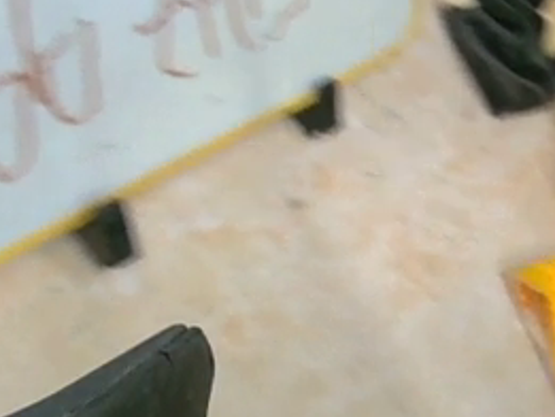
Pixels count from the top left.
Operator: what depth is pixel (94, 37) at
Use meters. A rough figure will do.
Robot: 0.39 m
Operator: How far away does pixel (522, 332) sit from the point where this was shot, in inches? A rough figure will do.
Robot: 22 in
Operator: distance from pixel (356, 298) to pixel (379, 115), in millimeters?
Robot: 131 mm
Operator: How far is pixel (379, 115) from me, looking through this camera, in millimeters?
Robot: 577 mm
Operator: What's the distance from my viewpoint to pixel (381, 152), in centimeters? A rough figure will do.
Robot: 56 cm
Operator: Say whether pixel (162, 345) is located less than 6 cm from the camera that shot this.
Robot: no
